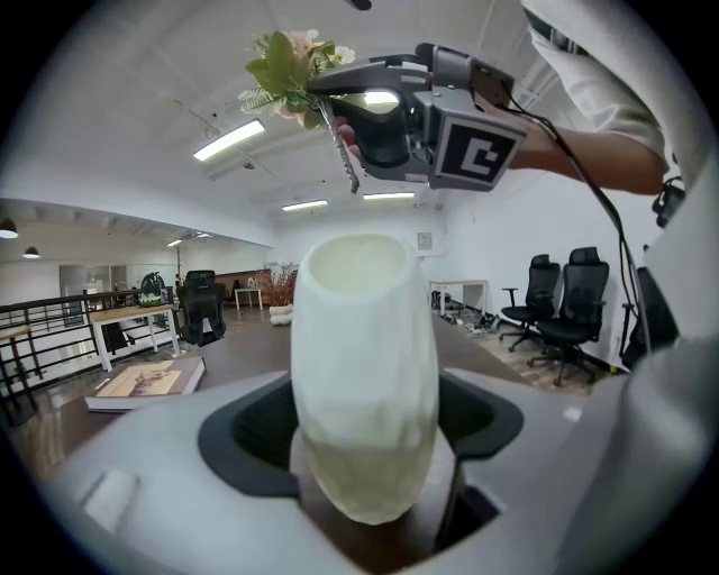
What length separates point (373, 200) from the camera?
14.989 ft

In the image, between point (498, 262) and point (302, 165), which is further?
point (302, 165)

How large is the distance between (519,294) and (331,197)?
4.793m

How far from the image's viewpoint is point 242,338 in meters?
0.501

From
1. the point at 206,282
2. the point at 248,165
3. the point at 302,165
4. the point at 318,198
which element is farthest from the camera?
the point at 318,198

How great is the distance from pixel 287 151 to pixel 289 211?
2647 mm

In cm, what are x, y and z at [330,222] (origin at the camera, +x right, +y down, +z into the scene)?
(-99.4, -197.9, 497.0)

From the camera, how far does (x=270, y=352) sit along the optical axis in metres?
0.408

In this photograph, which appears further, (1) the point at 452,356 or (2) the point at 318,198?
(2) the point at 318,198

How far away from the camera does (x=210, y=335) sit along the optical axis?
1402mm

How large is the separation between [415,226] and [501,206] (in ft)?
9.402

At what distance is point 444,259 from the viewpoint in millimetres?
4939

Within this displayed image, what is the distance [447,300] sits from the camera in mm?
3810

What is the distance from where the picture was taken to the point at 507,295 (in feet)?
7.386

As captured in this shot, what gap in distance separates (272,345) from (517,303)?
9.803ft

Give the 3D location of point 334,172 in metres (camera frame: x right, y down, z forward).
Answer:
(-0.654, -2.599, 3.369)

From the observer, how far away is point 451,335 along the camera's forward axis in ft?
1.429
